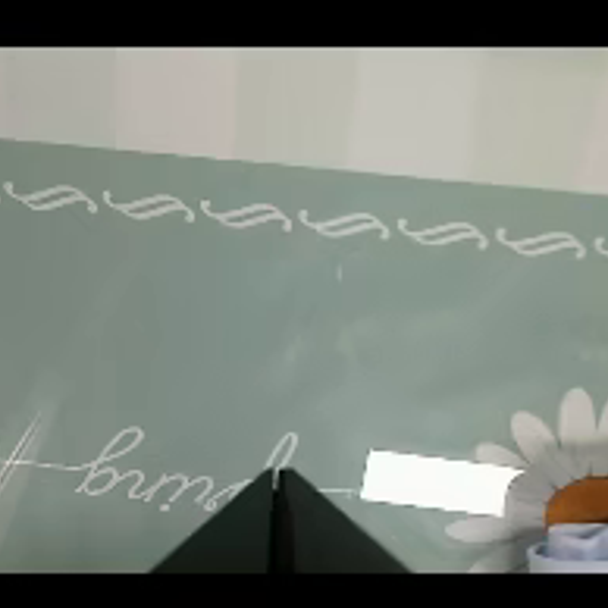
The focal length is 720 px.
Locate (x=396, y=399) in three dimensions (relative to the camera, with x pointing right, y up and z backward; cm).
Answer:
(4.0, -4.1, -31.1)

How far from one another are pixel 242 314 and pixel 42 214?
8.9 centimetres

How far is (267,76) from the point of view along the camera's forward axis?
0.263 metres

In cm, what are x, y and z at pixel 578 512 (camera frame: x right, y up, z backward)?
(11.7, -8.9, -30.9)

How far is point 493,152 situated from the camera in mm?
275

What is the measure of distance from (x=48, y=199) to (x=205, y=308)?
0.245 feet

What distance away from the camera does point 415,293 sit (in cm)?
29.5

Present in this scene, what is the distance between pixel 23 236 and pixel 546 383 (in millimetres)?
224

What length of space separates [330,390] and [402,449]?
44mm

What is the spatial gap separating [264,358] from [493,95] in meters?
0.134

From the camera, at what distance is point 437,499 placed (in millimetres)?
326

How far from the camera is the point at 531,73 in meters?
0.264

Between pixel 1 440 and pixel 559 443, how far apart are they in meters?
0.249

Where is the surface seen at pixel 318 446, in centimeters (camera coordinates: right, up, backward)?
(0.6, -6.4, -31.9)

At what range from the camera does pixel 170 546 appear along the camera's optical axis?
1.131 feet

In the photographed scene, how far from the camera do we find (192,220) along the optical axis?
11.14 inches

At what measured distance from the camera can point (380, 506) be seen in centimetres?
32.8

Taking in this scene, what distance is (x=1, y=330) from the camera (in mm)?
299
